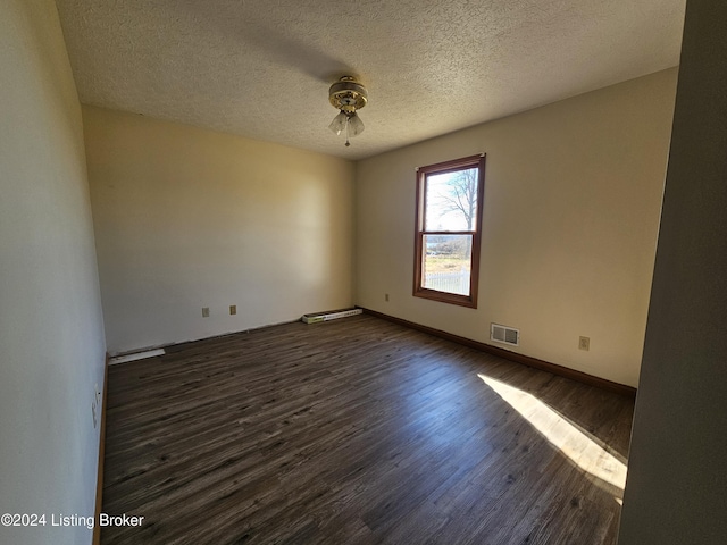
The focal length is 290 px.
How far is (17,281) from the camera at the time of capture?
0.69 meters

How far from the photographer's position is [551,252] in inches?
107

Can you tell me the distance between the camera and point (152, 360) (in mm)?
2938

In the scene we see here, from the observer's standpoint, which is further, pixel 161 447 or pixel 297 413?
pixel 297 413

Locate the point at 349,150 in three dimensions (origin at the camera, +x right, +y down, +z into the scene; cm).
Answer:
(-20, -172, 414)

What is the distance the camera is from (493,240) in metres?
3.12

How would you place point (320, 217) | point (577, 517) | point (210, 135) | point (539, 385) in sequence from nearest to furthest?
point (577, 517) → point (539, 385) → point (210, 135) → point (320, 217)

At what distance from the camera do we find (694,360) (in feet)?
1.86

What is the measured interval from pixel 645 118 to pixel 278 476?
3.42 meters

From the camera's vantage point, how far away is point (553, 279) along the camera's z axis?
8.91 ft

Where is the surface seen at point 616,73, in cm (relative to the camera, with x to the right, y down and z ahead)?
(183, -145, 213)

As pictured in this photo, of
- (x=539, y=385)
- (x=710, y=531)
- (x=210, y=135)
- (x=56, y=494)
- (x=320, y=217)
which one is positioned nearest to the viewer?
(x=710, y=531)

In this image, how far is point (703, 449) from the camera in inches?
20.7

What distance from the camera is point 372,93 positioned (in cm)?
244

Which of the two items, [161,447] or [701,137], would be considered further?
[161,447]

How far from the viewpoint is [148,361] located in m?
2.91

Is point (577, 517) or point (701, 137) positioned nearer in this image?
point (701, 137)

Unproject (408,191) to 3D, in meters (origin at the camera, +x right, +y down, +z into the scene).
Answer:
(0.61, -1.10, 3.98)

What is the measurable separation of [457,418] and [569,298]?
60.7 inches

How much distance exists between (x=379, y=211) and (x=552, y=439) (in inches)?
132

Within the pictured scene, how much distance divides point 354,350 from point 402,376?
0.75 metres

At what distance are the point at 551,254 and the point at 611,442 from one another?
1523 mm

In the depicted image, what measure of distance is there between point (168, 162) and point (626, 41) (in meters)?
3.95
